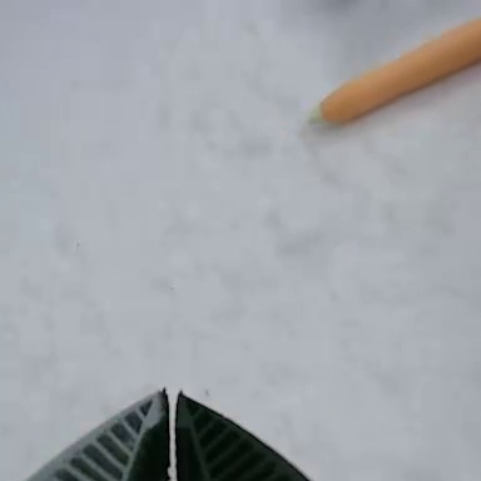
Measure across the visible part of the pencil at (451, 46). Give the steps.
True size ≈ 1.2 cm
Opposite edges: (445, 33), (462, 69)
Size in pixels = √((462 - 445)² + (69 - 33)²) = 40 px
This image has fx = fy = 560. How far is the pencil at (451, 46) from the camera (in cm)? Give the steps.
Distance from the camera = focal length × true size / size in pixels = 560 × 1.2 / 40 = 16.8 cm
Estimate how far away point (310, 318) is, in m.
0.169
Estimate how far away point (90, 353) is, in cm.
21.1
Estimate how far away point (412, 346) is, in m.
0.151
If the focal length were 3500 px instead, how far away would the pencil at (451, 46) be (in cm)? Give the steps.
Distance from the camera = focal length × true size / size in pixels = 3500 × 1.2 / 40 = 105.0 cm
